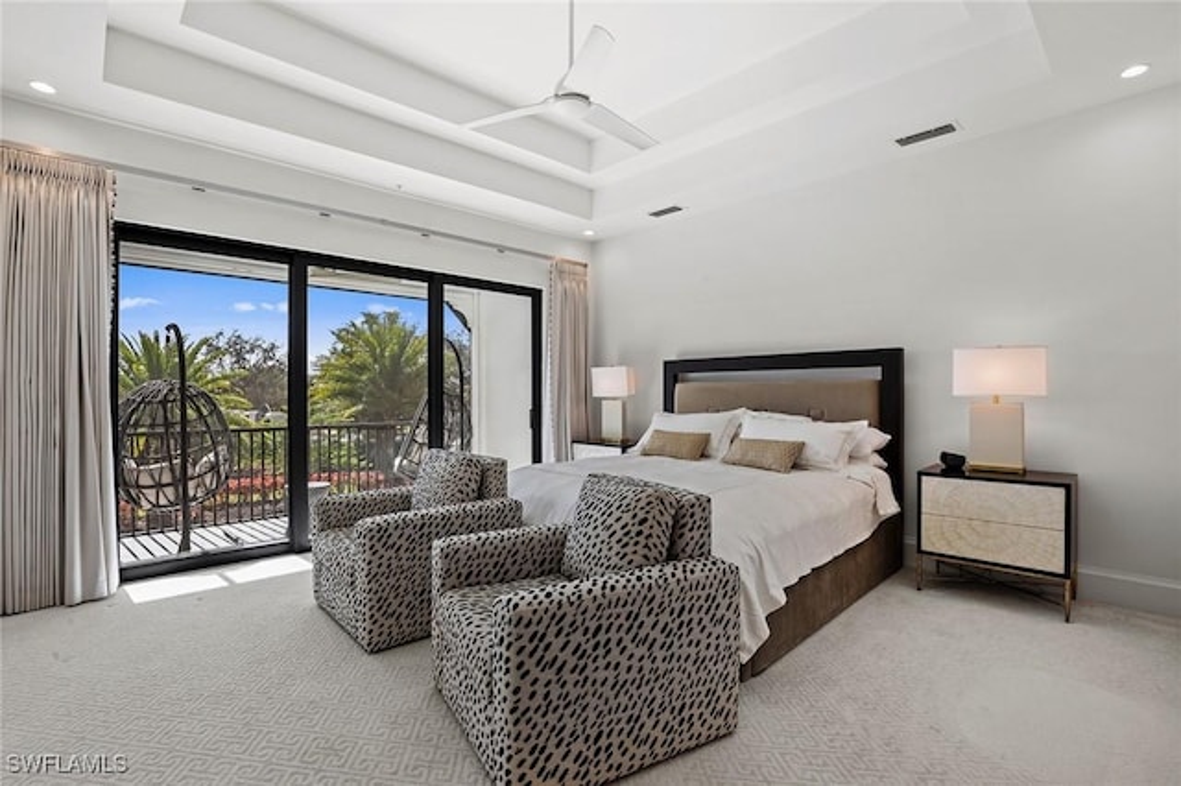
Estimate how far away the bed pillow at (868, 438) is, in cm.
384.2
